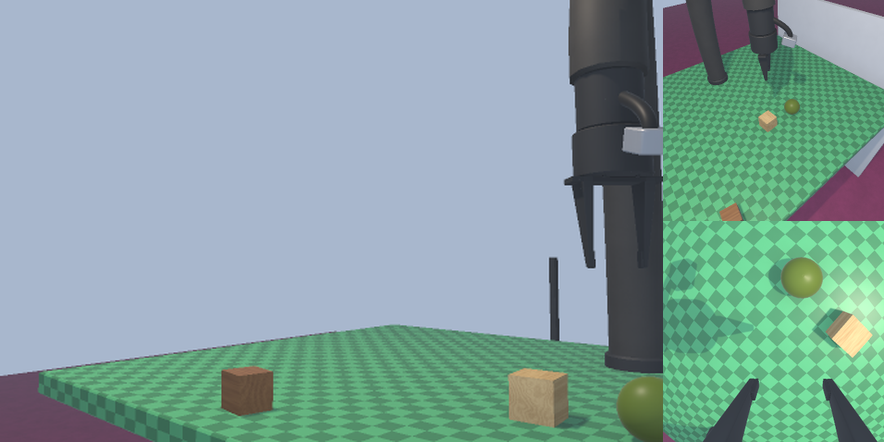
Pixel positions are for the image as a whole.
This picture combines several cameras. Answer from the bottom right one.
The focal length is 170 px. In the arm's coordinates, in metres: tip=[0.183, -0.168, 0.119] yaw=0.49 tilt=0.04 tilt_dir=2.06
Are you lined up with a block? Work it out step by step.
Block: at (848, 333)
Spot straight below the gripper: (790, 333)
Offset right in the image ≈ 0.080 m
Offset up in the image ≈ 0.012 m
Image right, in the arm's axes = (cos(yaw), sin(yaw)) = (cos(0.49), sin(0.49)) = (0.882, 0.471)
Image up, in the arm's axes = (-sin(yaw), cos(yaw)) = (-0.471, 0.882)
Move = offset right × image right + offset up × image up = 0.080 × (0.882, 0.471) + 0.012 × (-0.471, 0.882) = (0.065, 0.048) m
Goal = tip + move = (0.183, -0.168) + (0.065, 0.048) = (0.248, -0.120) m
Length of the move = √(0.065² + 0.048²) = 0.081 m
Lined up (within 0.02 m)? 0.081 ≥ 0.02, so no
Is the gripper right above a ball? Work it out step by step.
Ball: at (801, 277)
Spot straight below the gripper: (790, 333)
Offset right in the image ≈ 0.013 m
Offset up in the image ≈ 0.082 m
Image right, in the arm's axes = (cos(yaw), sin(yaw)) = (cos(0.49), sin(0.49)) = (0.882, 0.471)
Image up, in the arm's axes = (-sin(yaw), cos(yaw)) = (-0.471, 0.882)
Move = offset right × image right + offset up × image up = 0.013 × (0.882, 0.471) + 0.082 × (-0.471, 0.882) = (-0.027, 0.078) m
Goal = tip + move = (0.183, -0.168) + (-0.027, 0.078) = (0.156, -0.090) m
Length of the move = √((-0.027)² + 0.078²) = 0.083 m
Lined up (within 0.02 m)? 0.083 ≥ 0.02, so no
